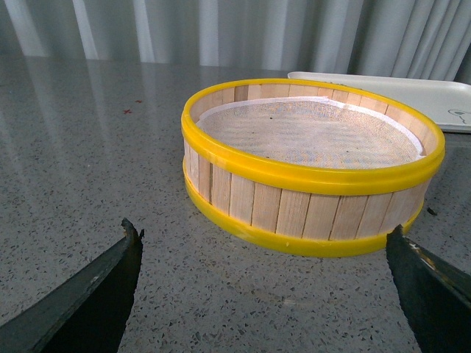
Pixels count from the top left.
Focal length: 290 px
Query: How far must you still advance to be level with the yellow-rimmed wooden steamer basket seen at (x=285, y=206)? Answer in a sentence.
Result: Depth-wise, along the approach, the yellow-rimmed wooden steamer basket seen at (x=285, y=206) lies in front of the fingers by 7.4 centimeters.
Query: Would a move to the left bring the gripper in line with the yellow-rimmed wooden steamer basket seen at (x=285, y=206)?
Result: no
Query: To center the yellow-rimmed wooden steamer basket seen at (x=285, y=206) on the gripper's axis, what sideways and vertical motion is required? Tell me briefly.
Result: Move 2.3 centimeters to the right and 3.6 centimeters down.
